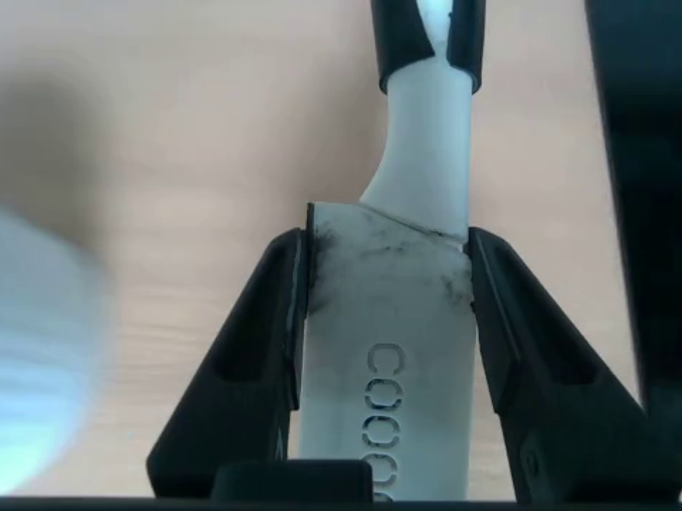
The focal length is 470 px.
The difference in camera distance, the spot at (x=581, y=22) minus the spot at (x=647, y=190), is 5.8cm.
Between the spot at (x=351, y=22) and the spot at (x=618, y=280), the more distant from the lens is the spot at (x=351, y=22).
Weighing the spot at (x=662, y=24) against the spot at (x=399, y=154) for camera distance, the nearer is the spot at (x=399, y=154).
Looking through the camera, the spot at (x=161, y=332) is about 30.7cm away.
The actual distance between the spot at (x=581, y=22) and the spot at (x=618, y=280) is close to 21.5cm.
